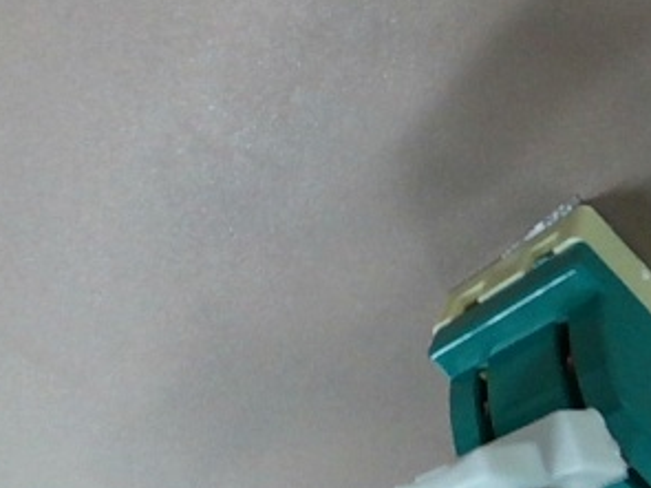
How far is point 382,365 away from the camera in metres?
0.23

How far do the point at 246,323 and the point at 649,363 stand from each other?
112mm

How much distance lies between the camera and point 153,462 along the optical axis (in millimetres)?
286

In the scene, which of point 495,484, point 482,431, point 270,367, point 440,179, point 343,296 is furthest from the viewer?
point 270,367

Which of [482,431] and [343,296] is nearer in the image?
[482,431]

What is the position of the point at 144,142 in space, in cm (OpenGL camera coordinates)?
(-4.7, 2.6, -22.1)

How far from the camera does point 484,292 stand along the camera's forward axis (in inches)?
7.45

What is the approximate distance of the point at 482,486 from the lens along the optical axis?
0.15 metres

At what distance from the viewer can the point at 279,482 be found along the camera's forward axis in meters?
0.27

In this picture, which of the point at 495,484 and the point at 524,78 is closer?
the point at 495,484

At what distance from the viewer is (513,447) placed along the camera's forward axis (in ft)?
0.50

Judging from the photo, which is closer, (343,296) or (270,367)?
(343,296)

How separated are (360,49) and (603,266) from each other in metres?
0.07

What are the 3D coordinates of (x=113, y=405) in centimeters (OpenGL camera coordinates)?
(-6.8, -5.2, -27.9)

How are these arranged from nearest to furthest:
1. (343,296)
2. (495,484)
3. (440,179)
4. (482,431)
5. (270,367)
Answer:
(495,484) < (482,431) < (440,179) < (343,296) < (270,367)

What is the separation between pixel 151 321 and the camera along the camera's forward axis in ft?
0.83

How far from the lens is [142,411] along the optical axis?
27.5cm

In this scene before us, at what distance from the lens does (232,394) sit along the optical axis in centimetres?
25.6

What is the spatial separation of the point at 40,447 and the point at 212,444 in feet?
0.25

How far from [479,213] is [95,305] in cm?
12.5

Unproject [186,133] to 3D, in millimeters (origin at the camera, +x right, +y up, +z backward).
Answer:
(-35, 28, -214)

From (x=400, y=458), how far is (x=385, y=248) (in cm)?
6.8

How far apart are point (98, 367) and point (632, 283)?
0.17m
